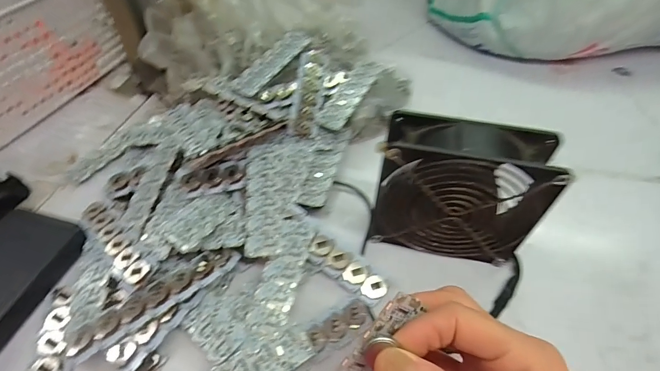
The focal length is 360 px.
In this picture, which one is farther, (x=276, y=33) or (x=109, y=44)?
(x=109, y=44)

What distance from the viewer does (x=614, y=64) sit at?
519mm

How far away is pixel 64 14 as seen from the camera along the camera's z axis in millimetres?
409

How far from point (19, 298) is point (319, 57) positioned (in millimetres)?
343

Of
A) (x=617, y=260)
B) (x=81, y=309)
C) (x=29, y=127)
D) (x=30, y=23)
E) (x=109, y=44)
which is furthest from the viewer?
(x=109, y=44)

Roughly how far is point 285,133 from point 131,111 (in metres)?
0.24

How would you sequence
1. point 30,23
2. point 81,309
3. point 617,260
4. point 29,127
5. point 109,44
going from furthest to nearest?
point 109,44 > point 29,127 > point 30,23 > point 617,260 > point 81,309

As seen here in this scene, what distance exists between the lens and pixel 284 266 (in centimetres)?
27.9

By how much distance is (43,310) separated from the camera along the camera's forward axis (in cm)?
27.5

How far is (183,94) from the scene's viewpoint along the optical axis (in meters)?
0.42

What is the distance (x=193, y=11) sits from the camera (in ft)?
1.39

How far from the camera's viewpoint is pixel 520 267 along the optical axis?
0.30 metres

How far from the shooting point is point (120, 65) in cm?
51.6

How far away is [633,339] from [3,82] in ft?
2.06

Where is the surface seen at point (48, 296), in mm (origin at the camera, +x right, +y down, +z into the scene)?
(-222, 87, 280)

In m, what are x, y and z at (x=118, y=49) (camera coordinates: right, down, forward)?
(-0.298, -0.191, 0.500)

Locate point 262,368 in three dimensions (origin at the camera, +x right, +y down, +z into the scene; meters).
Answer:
(-0.045, 0.122, 0.237)

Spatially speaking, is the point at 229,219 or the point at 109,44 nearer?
the point at 229,219

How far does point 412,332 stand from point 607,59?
577 mm

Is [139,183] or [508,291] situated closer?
[508,291]

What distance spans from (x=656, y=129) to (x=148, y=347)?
575 mm

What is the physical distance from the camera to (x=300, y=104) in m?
0.37

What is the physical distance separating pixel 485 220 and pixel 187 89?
0.35m
